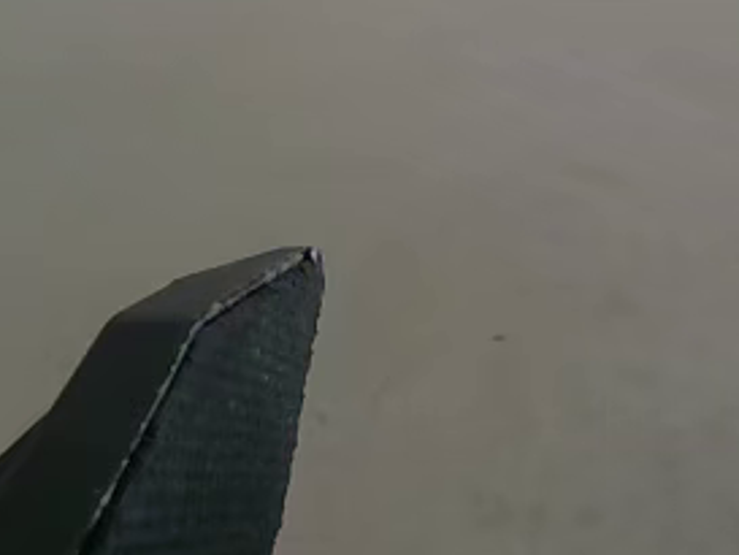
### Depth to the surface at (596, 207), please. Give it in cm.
I'd say 21.1 centimeters.

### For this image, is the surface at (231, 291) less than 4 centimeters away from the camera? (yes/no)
No

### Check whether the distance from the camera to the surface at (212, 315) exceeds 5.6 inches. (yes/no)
No

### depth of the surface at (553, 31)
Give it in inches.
Roughly 10.2 inches.

